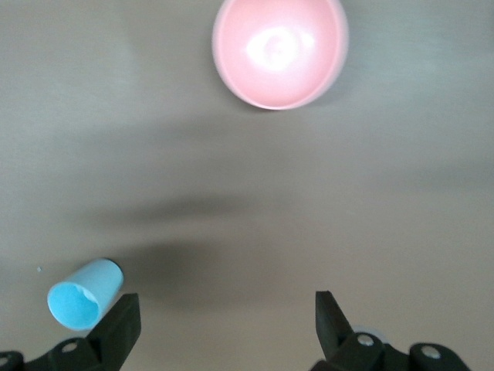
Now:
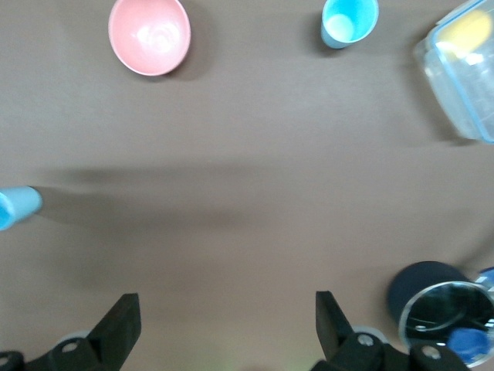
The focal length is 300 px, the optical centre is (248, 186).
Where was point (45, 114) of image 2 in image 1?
[117, 167]
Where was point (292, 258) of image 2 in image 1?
[460, 326]
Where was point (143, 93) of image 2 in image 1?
[252, 129]
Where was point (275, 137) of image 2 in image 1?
[446, 174]
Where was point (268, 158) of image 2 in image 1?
[435, 202]
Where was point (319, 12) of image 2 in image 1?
out of view
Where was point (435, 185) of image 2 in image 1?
out of view
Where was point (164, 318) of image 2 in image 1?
out of view
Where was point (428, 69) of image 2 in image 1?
out of view
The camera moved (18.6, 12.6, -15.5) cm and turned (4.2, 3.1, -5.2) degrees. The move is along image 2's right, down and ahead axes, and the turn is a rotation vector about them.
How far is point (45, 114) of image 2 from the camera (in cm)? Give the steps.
Same point in image 1: (117, 167)
Lens distortion: small
Without the rotation = (117, 167) rotated by (-4.2, -3.1, 5.2) degrees = (99, 176)
Disparity in y = 176 - 114 = 62 px
Pixels from centre = 176 - 186 = -10 px
Depth = (focal length × move down - pixels from centre × move ahead) / disparity = (300 × 12.6 - (-10) × (-15.5)) / 62 = (3780 - 155) / 62 = 3625 / 62 = 58.5 cm
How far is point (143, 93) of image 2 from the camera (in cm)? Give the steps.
Same point in image 1: (252, 129)
Lens distortion: small
Without the rotation = (252, 129) rotated by (-4.2, -3.1, 5.2) degrees = (240, 151)
Disparity in x = 240 - 143 = 97 px
Pixels from centre = 240 - 248 = -8 px
Depth = (focal length × move right - pixels from centre × move ahead) / disparity = (300 × 18.6 - (-8) × (-15.5)) / 97 = (5580 - 124) / 97 = 5456 / 97 = 56.2 cm
